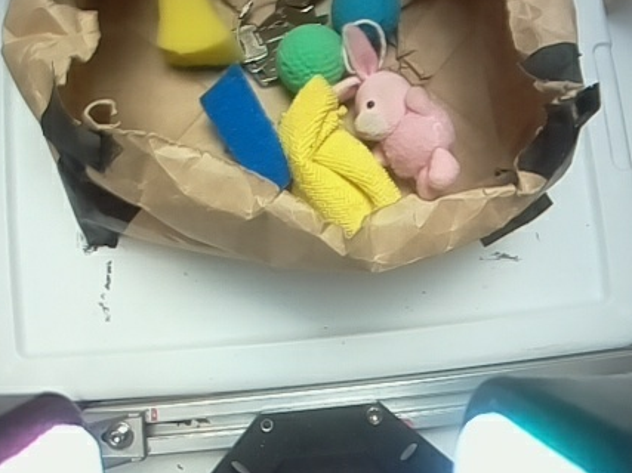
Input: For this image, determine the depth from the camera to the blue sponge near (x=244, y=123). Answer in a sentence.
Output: As far as I can tell, the blue sponge near (x=244, y=123) is 268 mm from the camera.
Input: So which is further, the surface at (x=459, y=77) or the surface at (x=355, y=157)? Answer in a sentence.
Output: Ranking the surface at (x=459, y=77) and the surface at (x=355, y=157) by depth, the farther comes out as the surface at (x=459, y=77).
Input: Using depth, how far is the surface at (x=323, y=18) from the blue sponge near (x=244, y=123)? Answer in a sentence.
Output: The distance from the surface at (x=323, y=18) to the blue sponge near (x=244, y=123) is 98 mm.
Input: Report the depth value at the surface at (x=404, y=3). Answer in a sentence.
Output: The distance between the lens and the surface at (x=404, y=3) is 309 mm.
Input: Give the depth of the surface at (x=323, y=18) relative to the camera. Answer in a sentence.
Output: The range from the camera to the surface at (x=323, y=18) is 312 mm.
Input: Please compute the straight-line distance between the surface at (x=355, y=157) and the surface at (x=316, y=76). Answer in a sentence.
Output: Measured point to point, the surface at (x=355, y=157) and the surface at (x=316, y=76) are 56 mm apart.
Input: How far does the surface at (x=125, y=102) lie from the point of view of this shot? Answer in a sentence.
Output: The photo places the surface at (x=125, y=102) at a depth of 297 mm.
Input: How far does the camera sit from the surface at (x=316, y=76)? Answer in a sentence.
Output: Along the camera's viewing axis, the surface at (x=316, y=76) is 278 mm out.
